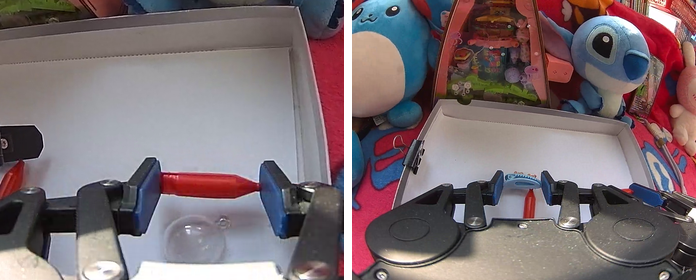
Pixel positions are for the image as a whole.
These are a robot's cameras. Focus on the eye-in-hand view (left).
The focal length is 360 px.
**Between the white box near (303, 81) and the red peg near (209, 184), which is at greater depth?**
white box

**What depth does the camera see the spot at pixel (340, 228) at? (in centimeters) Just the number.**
7.3

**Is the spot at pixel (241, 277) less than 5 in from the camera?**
Yep

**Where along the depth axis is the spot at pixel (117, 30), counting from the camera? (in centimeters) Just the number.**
24.4

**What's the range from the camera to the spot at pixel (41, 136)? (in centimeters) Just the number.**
21.0

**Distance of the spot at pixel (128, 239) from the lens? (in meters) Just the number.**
0.181

